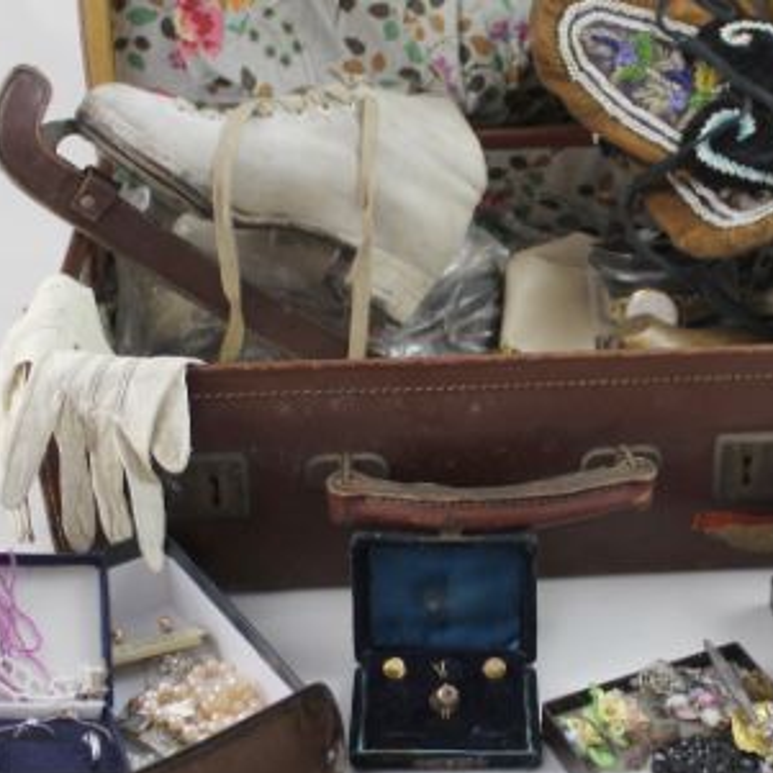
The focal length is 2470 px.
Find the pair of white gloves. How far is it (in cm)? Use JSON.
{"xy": [88, 422], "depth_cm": 132.6}
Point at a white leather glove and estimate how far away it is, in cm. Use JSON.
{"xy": [16, 360], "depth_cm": 133.3}
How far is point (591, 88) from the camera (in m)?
1.521
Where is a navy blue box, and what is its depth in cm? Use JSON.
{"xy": [52, 735], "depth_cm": 125.3}
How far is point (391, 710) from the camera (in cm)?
133.7
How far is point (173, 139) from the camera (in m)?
1.417
